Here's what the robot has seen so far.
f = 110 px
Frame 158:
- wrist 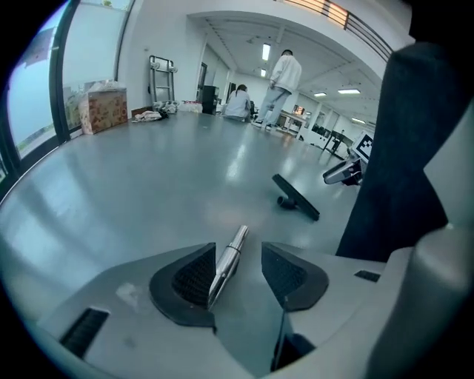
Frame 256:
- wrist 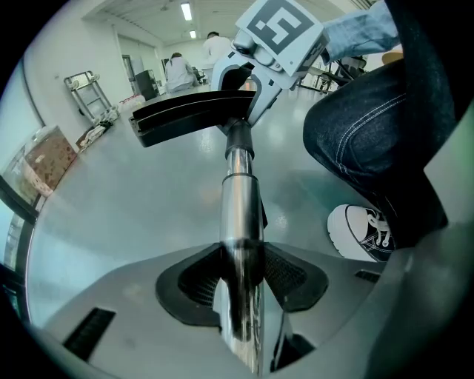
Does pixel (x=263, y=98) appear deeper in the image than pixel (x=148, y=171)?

no

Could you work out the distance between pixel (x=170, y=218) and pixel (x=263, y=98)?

~25.8 cm

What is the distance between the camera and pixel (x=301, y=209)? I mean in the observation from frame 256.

~20.2 cm

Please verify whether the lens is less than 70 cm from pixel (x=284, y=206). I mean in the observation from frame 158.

yes

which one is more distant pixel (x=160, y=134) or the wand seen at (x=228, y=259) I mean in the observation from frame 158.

pixel (x=160, y=134)

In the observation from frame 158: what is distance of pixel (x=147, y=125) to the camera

~92.7 cm

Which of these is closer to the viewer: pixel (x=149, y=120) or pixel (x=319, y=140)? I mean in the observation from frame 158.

pixel (x=149, y=120)

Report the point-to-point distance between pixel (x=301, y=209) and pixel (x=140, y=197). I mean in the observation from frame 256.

~35.6 cm

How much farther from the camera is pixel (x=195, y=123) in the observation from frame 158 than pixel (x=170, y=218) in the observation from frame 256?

105.4 cm

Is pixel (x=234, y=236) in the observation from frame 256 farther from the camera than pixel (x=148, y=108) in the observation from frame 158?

no

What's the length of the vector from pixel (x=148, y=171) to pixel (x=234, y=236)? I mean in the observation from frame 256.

~31.6 cm

